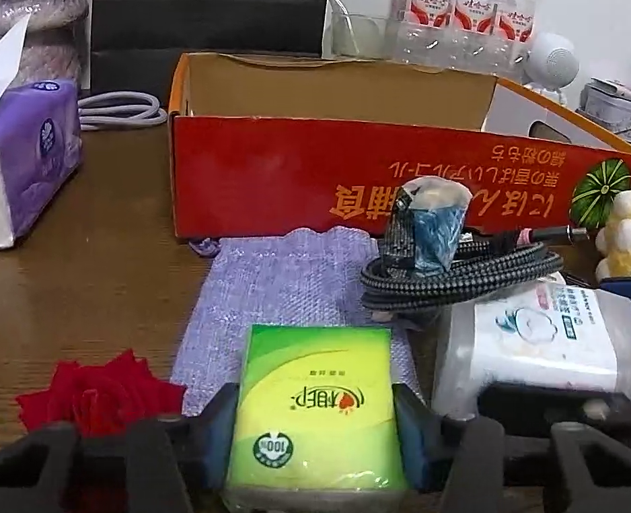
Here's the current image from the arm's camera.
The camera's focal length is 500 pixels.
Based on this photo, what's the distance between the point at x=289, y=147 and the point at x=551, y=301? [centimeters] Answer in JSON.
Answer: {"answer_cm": 15.1}
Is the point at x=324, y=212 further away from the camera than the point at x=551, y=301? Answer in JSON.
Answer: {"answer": true}
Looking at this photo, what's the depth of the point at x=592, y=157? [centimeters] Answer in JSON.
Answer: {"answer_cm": 29.6}
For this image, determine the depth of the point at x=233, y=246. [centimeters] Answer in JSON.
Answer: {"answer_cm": 26.7}
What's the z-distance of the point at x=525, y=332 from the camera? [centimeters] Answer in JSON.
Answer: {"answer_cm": 16.9}
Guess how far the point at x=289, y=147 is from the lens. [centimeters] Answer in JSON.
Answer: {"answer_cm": 26.0}
